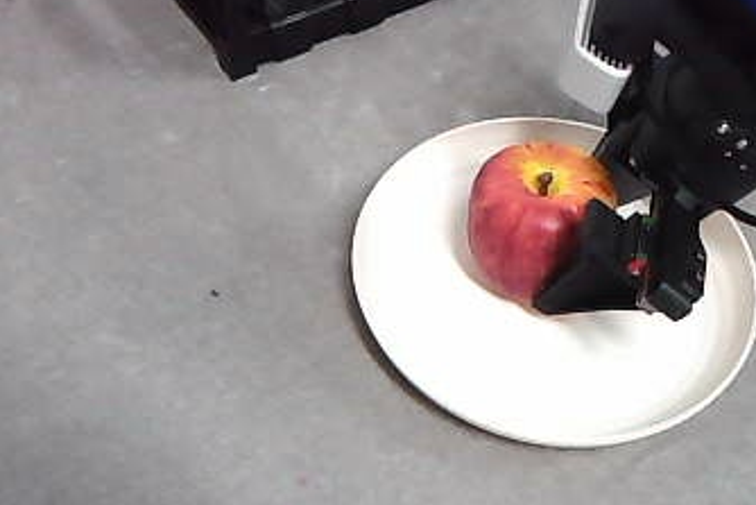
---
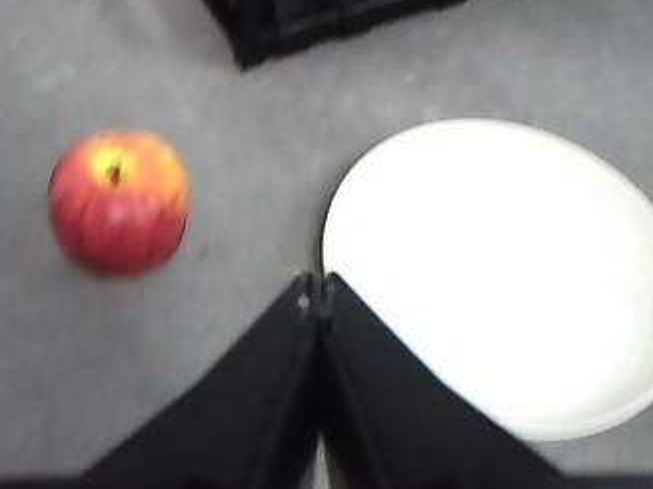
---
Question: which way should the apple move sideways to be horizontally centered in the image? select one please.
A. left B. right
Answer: B. right

